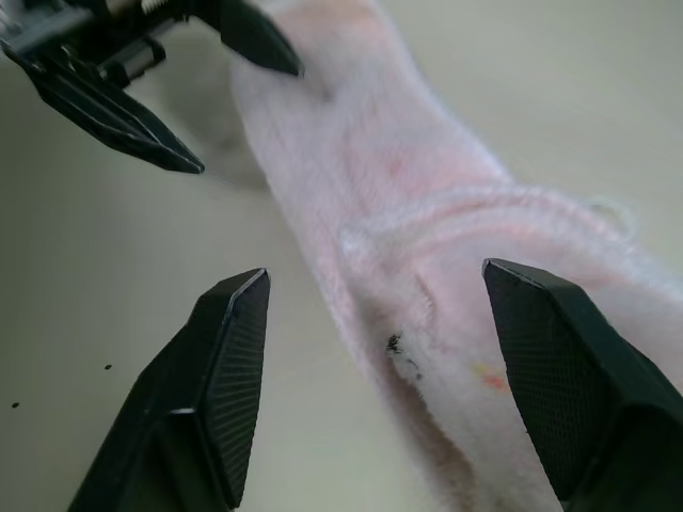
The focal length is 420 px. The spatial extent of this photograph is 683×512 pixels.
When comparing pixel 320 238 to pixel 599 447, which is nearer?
pixel 599 447

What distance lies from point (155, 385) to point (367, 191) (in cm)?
17.0

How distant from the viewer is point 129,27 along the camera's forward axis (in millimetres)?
192

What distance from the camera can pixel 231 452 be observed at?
0.067 meters

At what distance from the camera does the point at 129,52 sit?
0.633 feet

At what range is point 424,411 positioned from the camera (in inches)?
6.21

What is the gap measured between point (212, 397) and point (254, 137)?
0.209 m

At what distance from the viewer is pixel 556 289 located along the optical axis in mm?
76

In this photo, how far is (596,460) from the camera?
62 millimetres

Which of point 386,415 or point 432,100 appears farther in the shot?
point 432,100

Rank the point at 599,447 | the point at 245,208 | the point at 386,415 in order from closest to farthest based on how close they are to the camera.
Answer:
the point at 599,447 < the point at 386,415 < the point at 245,208

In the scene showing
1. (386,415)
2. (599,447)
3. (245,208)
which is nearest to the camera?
(599,447)

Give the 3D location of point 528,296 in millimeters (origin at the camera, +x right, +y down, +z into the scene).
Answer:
(37, 8, 81)

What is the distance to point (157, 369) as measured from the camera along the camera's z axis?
6.4 cm

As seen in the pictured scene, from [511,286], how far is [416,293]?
9.0 centimetres

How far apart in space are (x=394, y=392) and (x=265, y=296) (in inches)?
3.47

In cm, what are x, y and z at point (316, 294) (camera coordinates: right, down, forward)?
(-0.9, 1.8, 19.0)

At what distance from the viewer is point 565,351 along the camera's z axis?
68 millimetres

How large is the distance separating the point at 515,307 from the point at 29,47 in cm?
19.2

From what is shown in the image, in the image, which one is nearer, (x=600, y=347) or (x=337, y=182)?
(x=600, y=347)

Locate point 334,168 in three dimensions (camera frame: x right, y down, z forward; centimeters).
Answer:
(-0.1, -4.8, 22.9)

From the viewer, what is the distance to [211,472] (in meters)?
0.063

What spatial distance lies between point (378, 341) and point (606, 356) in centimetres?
11.5
